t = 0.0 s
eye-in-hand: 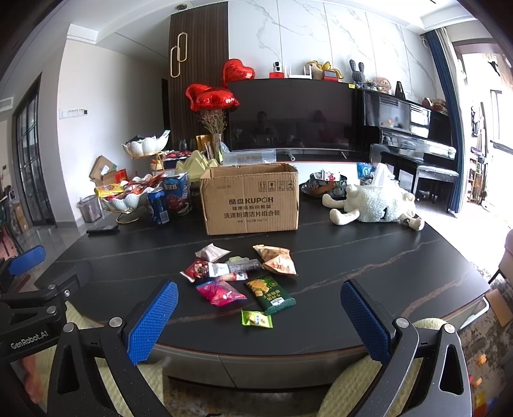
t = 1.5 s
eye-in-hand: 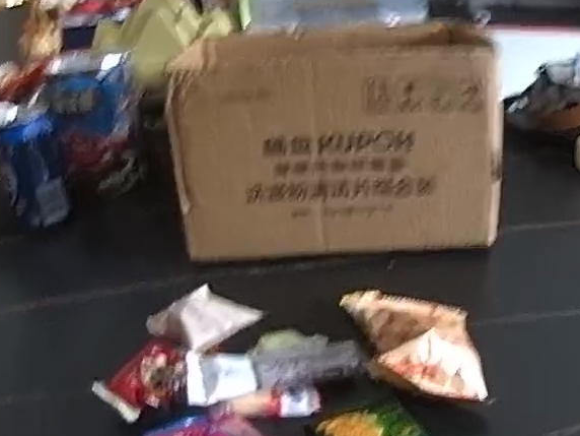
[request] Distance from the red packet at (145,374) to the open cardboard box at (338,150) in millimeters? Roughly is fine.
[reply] I'd say 198 mm.
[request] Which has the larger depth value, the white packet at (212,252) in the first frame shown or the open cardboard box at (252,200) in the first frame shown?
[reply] The open cardboard box is further away.
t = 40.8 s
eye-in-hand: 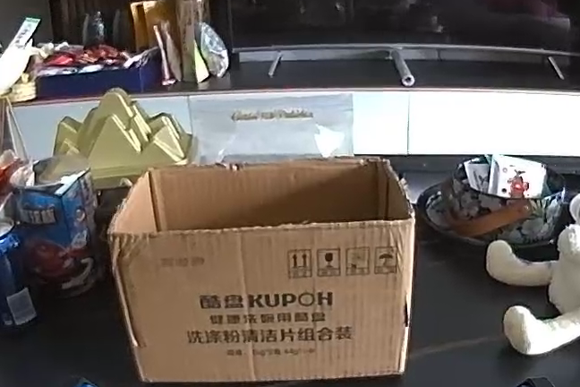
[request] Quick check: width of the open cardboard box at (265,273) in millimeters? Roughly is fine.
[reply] Around 232 mm across.
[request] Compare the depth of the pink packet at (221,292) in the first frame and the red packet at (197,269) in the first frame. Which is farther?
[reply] The red packet, I'd say.
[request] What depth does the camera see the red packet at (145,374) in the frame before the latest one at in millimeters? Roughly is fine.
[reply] 344 mm.
